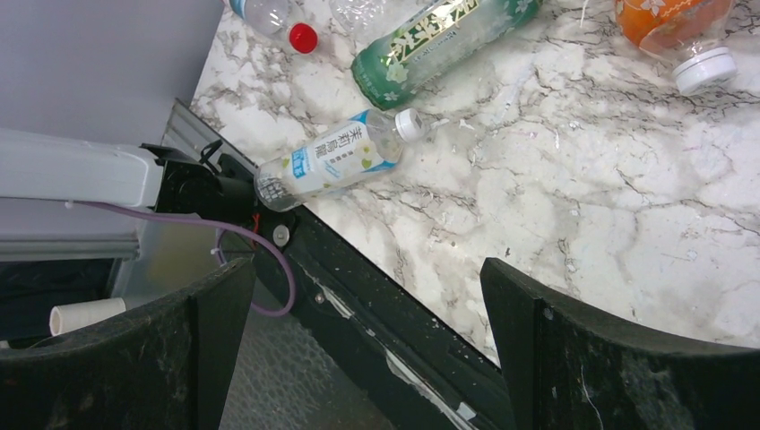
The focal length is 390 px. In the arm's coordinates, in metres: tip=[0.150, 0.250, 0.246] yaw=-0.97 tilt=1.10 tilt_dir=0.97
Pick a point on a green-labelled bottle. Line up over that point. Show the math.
Green-labelled bottle: pixel (454, 26)
Spot straight below the gripper: (528, 260)
Offset right in the image ≈ -0.034 m
Offset up in the image ≈ 0.198 m
Image right, in the arm's axes = (cos(yaw), sin(yaw)) = (cos(-0.97), sin(-0.97)) = (0.565, -0.825)
Image up, in the arm's axes = (-sin(yaw), cos(yaw)) = (0.825, 0.565)
Move = offset right × image right + offset up × image up = -0.034 × (0.565, -0.825) + 0.198 × (0.825, 0.565) = (0.144, 0.140) m
Goal = tip + move = (0.150, 0.250) + (0.144, 0.140) = (0.294, 0.390) m
Distance to move = √(0.144² + 0.140²) = 0.201 m
Lined up before moving (within 0.02 m)? 0.201 ≥ 0.02, so no
